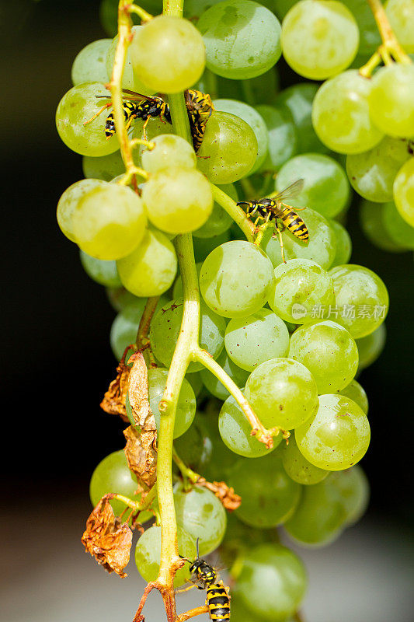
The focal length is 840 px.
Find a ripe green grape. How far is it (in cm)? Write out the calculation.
Position in the image: (345, 113)
Edges: (339, 74), (351, 152)
Size in pixels = sqrt((351 - 339)^2 + (152 - 74)^2) = 79 px
Physical size ≈ 1.4 cm
Distance = focal length * physical size / size in pixels = 840 * 1.4 / 79 = 14.9 cm
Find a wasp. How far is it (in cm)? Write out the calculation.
Position in the image: (279, 214)
Edges: (240, 200), (308, 234)
Size in pixels = sqrt((308 - 240)^2 + (234 - 200)^2) = 76 px
Physical size ≈ 1.5 cm
Distance = focal length * physical size / size in pixels = 840 * 1.5 / 76 = 16.6 cm
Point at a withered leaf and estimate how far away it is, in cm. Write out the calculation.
Position in the image: (107, 538)
Edges: (98, 503), (121, 578)
Size in pixels = sqrt((121 - 98)^2 + (578 - 503)^2) = 78 px
Physical size ≈ 1.5 cm
Distance = focal length * physical size / size in pixels = 840 * 1.5 / 78 = 16.2 cm
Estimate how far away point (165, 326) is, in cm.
16.7
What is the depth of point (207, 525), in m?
0.175
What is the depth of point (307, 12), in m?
0.147
